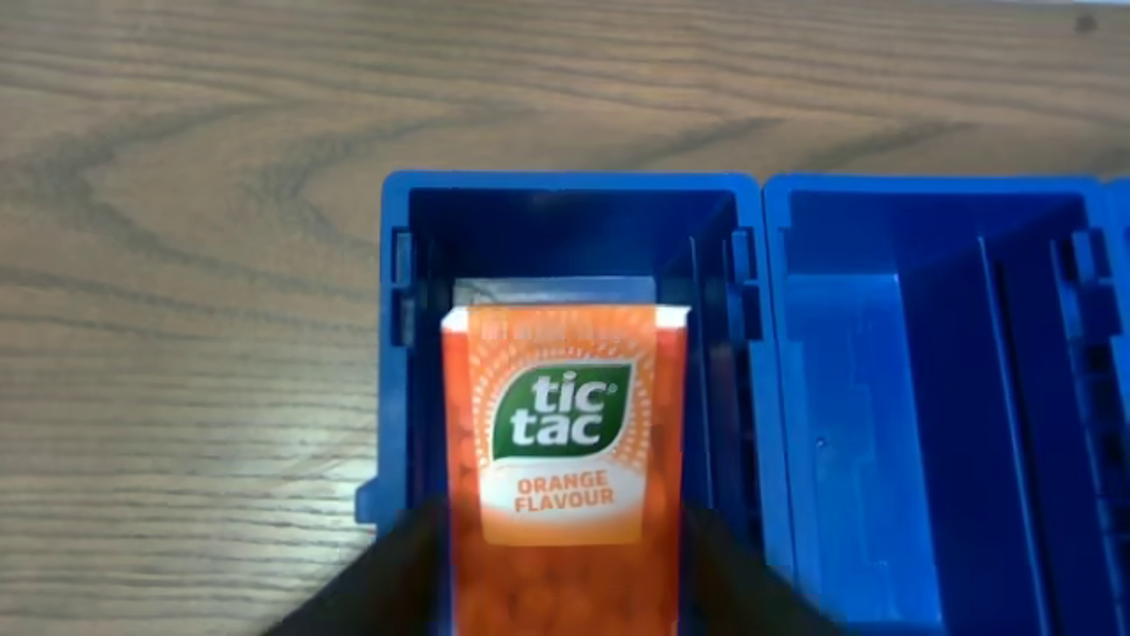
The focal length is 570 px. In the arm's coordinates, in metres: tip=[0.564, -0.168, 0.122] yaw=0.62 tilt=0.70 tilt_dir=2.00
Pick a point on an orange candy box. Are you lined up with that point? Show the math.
Orange candy box: pixel (560, 442)
Where the gripper would land if lowered vertically: (554, 531)
Error right in the picture ≈ -0.001 m
Error up in the picture ≈ 0.014 m
Picture right, in the arm's axes = (cos(yaw), sin(yaw)) = (cos(0.62), sin(0.62)) = (0.814, 0.581)
Picture up, in the arm's axes = (-sin(yaw), cos(yaw)) = (-0.581, 0.814)
Move = error right × picture right + error up × picture up = -0.001 × (0.814, 0.581) + 0.014 × (-0.581, 0.814) = (-0.009, 0.011) m
Goal = tip + move = (0.564, -0.168) + (-0.009, 0.011) = (0.555, -0.157) m
Length of the move = √((-0.009)² + 0.011²) = 0.014 m
Lined up (within 0.02 m)? 0.014 < 0.02, so yes
